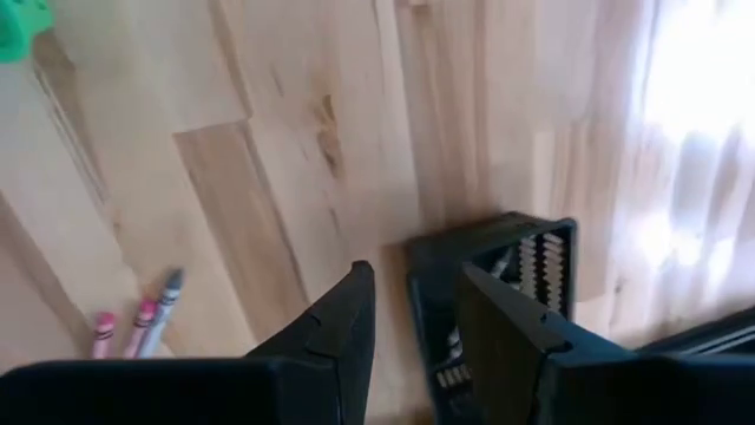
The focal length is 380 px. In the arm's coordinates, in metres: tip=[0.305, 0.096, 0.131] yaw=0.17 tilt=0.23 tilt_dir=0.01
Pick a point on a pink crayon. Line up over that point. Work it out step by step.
Pink crayon: pixel (106, 318)
Spot straight below the gripper: (352, 157)
Offset right in the picture ≈ -0.155 m
Offset up in the picture ≈ -0.090 m
Picture right, in the arm's axes = (cos(yaw), sin(yaw)) = (cos(0.17), sin(0.17)) = (0.986, 0.169)
Picture up, in the arm's axes = (-sin(yaw), cos(yaw)) = (-0.169, 0.986)
Move = offset right · picture right + offset up · picture up = -0.155 · (0.986, 0.169) + (-0.090) · (-0.169, 0.986) = (-0.138, -0.115) m
Goal = tip + move = (0.305, 0.096) + (-0.138, -0.115) = (0.167, -0.019) m
Length of the move = √((-0.138)² + (-0.115)²) = 0.180 m
Lined up before moving (within 0.02 m)? 0.180 ≥ 0.02, so no
